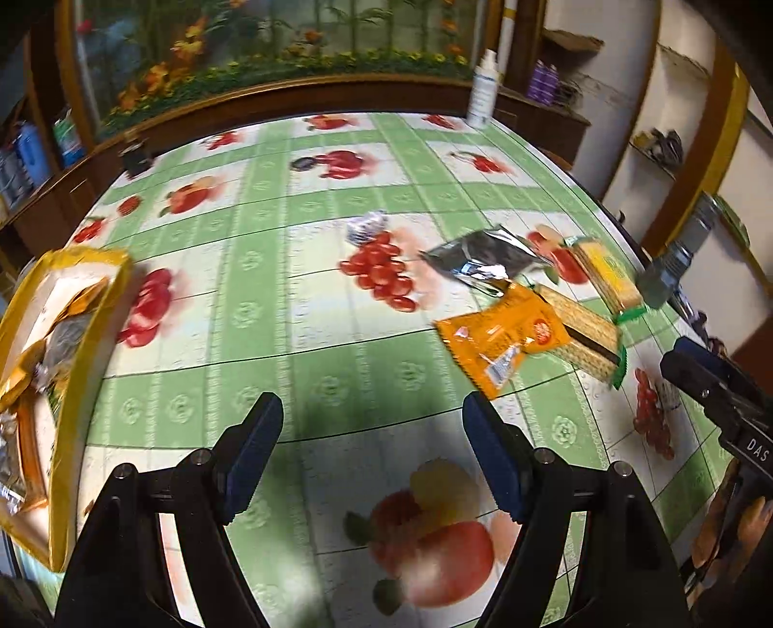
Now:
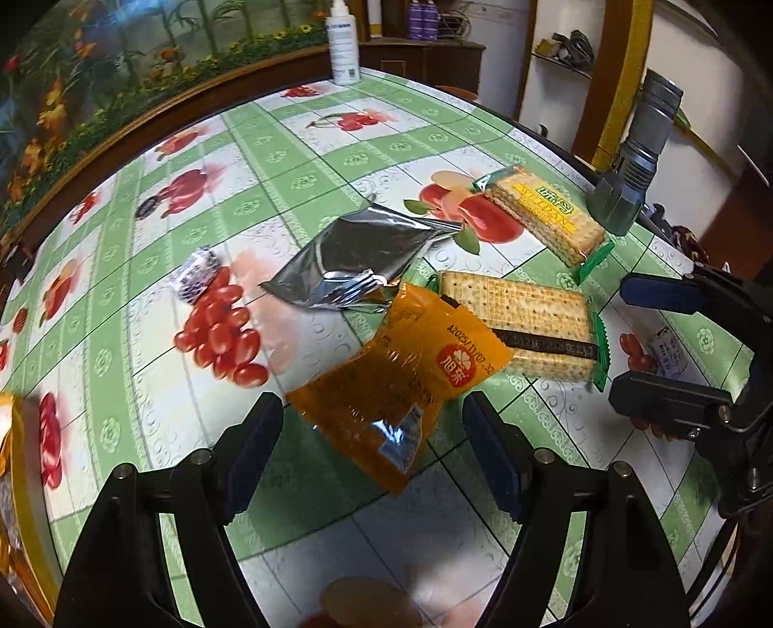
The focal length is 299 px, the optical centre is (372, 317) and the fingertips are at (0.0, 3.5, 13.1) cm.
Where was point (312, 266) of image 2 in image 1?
[460, 253]
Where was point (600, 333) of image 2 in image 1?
[623, 354]
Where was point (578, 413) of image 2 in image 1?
[599, 400]
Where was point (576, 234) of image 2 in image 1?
[622, 292]
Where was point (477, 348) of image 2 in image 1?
[553, 327]
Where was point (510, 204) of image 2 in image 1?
[584, 261]
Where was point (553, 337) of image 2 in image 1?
[595, 342]
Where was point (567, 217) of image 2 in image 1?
[619, 280]
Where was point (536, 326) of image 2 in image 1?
[586, 332]
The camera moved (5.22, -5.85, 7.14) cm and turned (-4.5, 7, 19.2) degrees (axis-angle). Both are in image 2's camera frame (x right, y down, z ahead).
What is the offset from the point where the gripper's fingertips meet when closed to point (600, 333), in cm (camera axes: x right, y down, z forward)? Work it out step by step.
Match in image 1: (623, 354)
Lens distortion: too large to triangulate
Estimated depth ≈ 12.4 cm
Right of the camera ≈ 12.1 cm
Down from the camera ≈ 0.9 cm
Offset = (right, down, depth) - fingertips = (12.1, 0.9, 12.4) - (0.0, 3.5, 13.1) = (12.1, -2.6, -0.7) cm
Between the fingers? no
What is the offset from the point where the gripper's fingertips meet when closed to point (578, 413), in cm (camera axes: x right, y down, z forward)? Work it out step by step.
Match in image 1: (599, 400)
Lens distortion: too large to triangulate
Estimated depth ≈ 12.3 cm
Right of the camera ≈ 10.8 cm
Down from the camera ≈ 5.0 cm
Offset = (right, down, depth) - fingertips = (10.8, 5.0, 12.3) - (0.0, 3.5, 13.1) = (10.8, 1.5, -0.8) cm
Between the fingers? no
